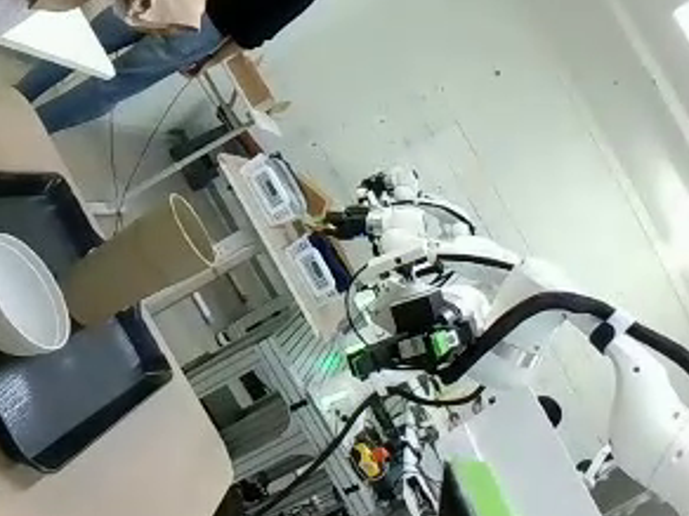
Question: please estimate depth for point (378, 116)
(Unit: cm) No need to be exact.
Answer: 533cm

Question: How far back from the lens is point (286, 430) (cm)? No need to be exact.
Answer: 254cm

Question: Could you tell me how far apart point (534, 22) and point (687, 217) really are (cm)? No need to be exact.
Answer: 159cm

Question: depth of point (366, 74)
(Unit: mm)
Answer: 5305mm

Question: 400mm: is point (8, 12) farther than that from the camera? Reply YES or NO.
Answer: YES

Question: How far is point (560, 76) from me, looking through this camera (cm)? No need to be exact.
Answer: 537cm

